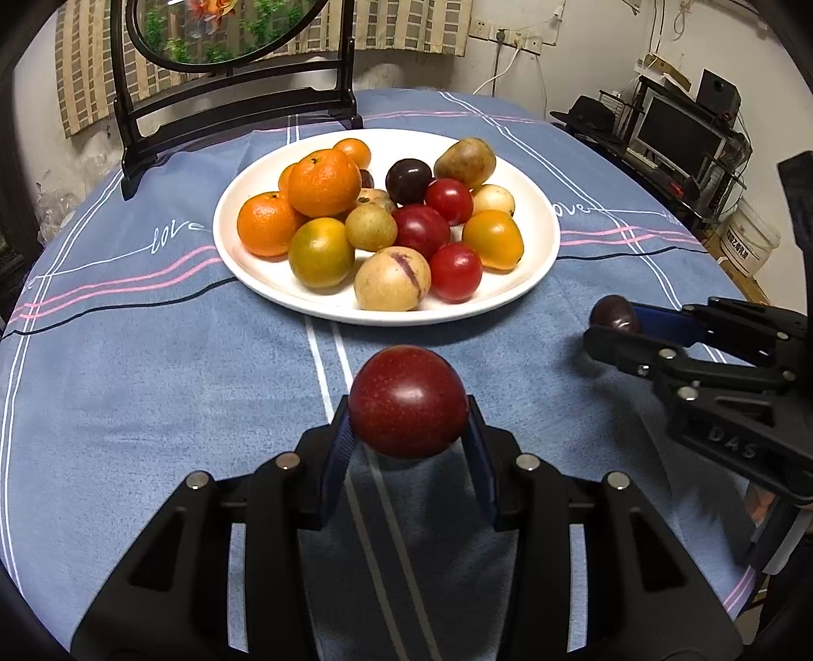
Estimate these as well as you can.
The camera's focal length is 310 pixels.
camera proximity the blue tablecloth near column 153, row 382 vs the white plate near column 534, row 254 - The blue tablecloth
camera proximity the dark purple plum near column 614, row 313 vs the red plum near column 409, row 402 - The red plum
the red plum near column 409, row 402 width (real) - 4.1 centimetres
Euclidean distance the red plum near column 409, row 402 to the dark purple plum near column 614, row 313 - 11.2 centimetres
